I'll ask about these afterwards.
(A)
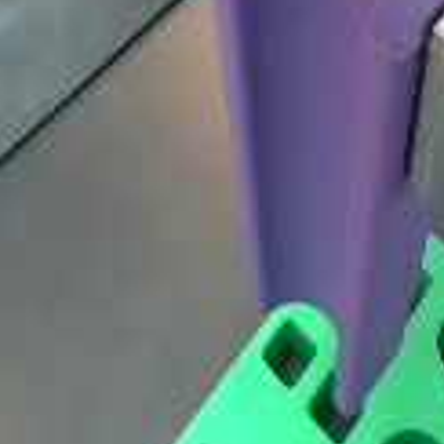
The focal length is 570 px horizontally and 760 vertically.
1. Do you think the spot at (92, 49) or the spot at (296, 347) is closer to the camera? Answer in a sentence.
The spot at (296, 347) is closer to the camera.
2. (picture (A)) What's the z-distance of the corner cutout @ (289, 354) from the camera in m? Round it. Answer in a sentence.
The camera is 0.39 m from the corner cutout @ (289, 354).
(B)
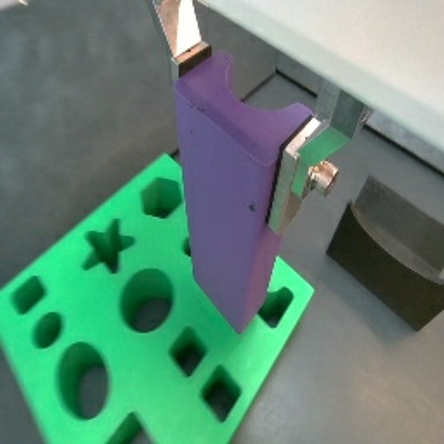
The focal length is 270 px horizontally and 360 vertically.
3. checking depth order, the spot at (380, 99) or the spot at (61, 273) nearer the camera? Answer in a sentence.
It's the spot at (380, 99).
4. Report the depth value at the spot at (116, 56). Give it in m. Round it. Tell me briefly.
Depth: 0.37 m.
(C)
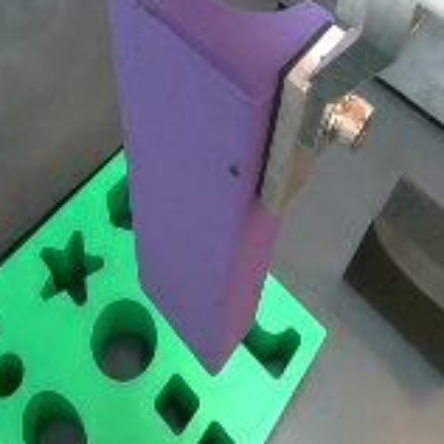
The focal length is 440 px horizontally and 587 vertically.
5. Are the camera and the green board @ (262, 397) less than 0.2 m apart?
No
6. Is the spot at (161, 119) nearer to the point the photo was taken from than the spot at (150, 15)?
No
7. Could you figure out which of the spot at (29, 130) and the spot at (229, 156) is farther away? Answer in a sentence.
The spot at (29, 130) is more distant.
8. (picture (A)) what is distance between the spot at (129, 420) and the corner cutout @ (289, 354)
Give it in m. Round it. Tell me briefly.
Somewhere around 0.11 m.
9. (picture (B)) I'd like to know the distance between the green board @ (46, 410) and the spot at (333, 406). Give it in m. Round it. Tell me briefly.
Roughly 0.26 m.
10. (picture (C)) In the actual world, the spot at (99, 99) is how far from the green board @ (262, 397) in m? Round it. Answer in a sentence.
I'd say 0.29 m.
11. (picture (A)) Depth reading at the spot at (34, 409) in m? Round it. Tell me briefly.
0.42 m, roughly.
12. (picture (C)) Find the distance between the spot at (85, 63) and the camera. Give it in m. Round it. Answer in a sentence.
That's 0.45 m.
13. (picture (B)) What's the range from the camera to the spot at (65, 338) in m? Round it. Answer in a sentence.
The depth is 0.24 m.
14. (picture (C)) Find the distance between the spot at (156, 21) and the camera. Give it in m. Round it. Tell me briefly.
About 0.13 m.
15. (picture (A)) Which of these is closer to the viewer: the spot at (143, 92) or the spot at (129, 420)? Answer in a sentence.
That would be the spot at (129, 420).
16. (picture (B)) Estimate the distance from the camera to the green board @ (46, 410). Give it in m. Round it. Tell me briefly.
Looks like 0.21 m.
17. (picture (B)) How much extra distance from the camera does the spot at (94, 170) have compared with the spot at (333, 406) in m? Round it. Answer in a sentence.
Depth difference is 0.10 m.
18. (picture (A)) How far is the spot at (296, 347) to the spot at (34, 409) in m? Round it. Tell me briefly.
Around 0.19 m, point to point.
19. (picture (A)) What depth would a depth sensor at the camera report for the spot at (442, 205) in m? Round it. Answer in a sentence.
I'd estimate 0.43 m.
